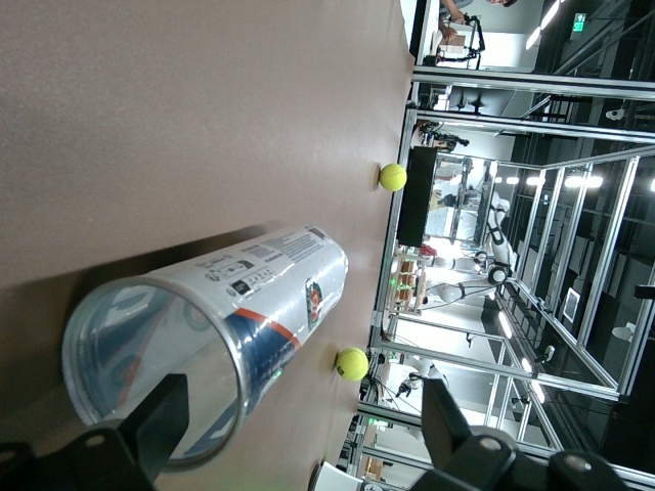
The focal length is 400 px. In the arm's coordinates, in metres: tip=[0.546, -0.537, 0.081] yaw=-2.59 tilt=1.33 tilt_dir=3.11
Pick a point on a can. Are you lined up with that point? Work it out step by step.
Can: at (221, 317)
Going straight down, the gripper lands at: (132, 356)
Offset right in the picture ≈ -0.002 m
Offset up in the picture ≈ 0.043 m
Picture right, in the arm's axes = (cos(yaw), sin(yaw)) = (cos(-2.59), sin(-2.59)) = (-0.852, -0.524)
Picture up, in the arm's axes = (-sin(yaw), cos(yaw)) = (0.524, -0.852)
Move = offset right × picture right + offset up × picture up = -0.002 × (-0.852, -0.524) + 0.043 × (0.524, -0.852) = (0.024, -0.036) m
New position = tip + move = (0.546, -0.537) + (0.024, -0.036) = (0.570, -0.573) m
Length of the move = √(0.024² + (-0.036)²) = 0.043 m
Lined up (within 0.02 m)? 0.043 ≥ 0.02, so no
